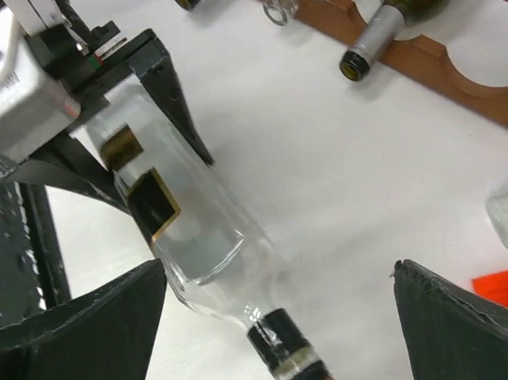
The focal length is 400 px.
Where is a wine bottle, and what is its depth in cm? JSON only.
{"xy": [225, 269], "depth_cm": 23.7}
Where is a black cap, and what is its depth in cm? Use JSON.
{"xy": [297, 367], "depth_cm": 22.6}
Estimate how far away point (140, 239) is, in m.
0.356
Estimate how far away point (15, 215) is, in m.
0.370
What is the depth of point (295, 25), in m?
0.423
